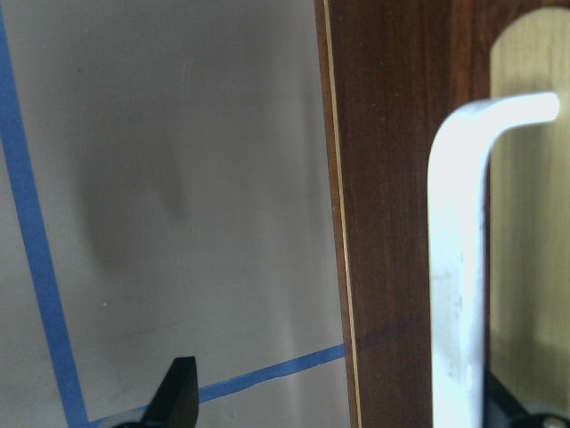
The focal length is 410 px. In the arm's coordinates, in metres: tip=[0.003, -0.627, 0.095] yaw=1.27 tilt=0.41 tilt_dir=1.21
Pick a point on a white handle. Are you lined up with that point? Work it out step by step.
White handle: pixel (464, 142)
Where the gripper would land: (243, 291)
Offset right in the picture ≈ 0.023 m
Offset up in the picture ≈ 0.082 m
Picture right, in the arm's axes = (cos(yaw), sin(yaw)) = (cos(1.27), sin(1.27)) = (0.296, 0.955)
Picture up, in the arm's axes = (-sin(yaw), cos(yaw)) = (-0.955, 0.296)
Move = offset right · picture right + offset up · picture up = 0.023 · (0.296, 0.955) + 0.082 · (-0.955, 0.296) = (-0.072, 0.046) m
Goal = tip + move = (0.003, -0.627) + (-0.072, 0.046) = (-0.069, -0.581) m
Distance to move = √((-0.072)² + 0.046²) = 0.085 m
Lined up (within 0.02 m)? 0.085 ≥ 0.02, so no
